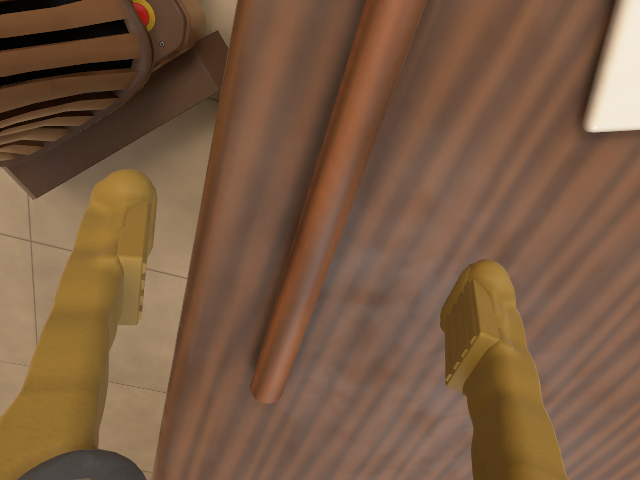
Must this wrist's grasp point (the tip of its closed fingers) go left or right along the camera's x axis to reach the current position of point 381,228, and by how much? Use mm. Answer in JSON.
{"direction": "right", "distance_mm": 32}

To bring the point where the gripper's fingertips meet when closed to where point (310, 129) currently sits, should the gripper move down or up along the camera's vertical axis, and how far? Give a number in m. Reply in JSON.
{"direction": "up", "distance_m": 0.051}

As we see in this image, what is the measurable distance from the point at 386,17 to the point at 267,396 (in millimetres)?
193

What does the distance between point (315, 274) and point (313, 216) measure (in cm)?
2.9

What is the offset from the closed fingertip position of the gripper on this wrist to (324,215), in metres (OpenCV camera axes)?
(0.005, -0.014, 0.031)

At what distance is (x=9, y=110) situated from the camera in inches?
19.34

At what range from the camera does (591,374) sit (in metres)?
0.246

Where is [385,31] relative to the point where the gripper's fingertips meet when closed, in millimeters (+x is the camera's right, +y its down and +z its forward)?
(24, -73, -3)

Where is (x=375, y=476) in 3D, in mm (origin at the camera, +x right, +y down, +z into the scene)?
(42, 178, 301)

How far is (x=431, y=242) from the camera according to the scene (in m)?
0.197

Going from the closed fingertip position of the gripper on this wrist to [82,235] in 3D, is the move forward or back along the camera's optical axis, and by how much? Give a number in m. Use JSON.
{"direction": "back", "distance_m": 0.041}

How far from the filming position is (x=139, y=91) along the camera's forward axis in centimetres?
74.0

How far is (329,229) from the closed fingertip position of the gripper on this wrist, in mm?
36

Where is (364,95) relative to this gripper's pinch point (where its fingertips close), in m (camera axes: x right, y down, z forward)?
(0.019, -0.056, 0.007)

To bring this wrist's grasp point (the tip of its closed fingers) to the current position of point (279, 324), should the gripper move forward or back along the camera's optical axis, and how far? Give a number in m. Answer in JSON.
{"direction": "forward", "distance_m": 0.064}

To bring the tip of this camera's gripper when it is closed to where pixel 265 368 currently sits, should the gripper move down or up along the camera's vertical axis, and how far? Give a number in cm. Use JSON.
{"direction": "down", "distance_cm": 6.5}

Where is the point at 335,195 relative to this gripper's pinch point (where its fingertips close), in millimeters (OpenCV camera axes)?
(9, -22, 27)

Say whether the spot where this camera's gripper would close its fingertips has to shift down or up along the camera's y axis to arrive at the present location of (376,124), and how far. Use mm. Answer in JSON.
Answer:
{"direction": "up", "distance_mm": 47}

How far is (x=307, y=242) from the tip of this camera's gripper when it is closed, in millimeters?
39
